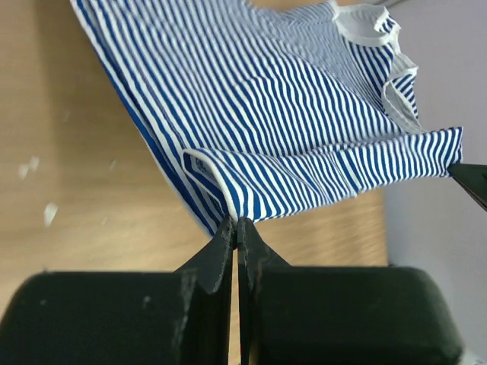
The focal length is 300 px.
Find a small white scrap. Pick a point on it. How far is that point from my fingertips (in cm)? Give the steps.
Where the fingertips would meet: at (237, 220), depth: about 14.9 cm
Small white scrap: at (51, 208), depth: about 26.9 cm
Forward = object depth - fingertip depth = 26.9 - 14.9 = 12.0 cm
Right of the fingertips: about -17.2 cm
Down from the fingertips: about 0.4 cm
Distance = sqrt(forward^2 + right^2 + down^2) = sqrt(12.0^2 + (-17.2)^2 + 0.4^2) = 21.0 cm
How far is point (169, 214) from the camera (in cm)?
35.5
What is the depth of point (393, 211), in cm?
81.8
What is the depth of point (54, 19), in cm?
28.7
